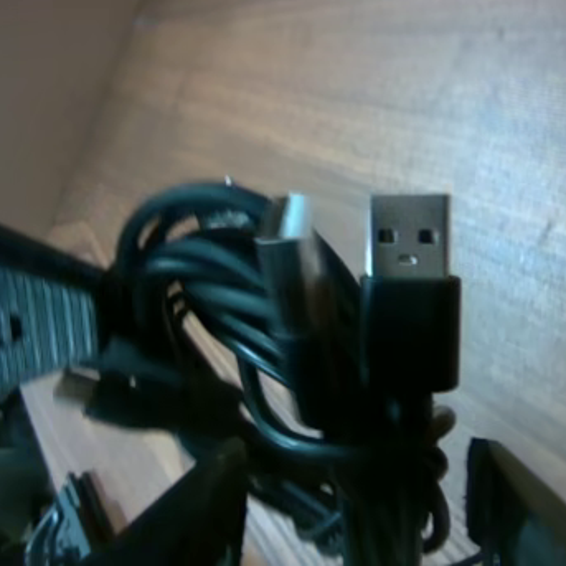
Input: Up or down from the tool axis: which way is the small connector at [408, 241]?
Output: Up.
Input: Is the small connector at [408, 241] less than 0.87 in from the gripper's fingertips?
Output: No.
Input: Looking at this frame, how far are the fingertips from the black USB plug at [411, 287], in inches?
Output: Approximately 1.4 in.
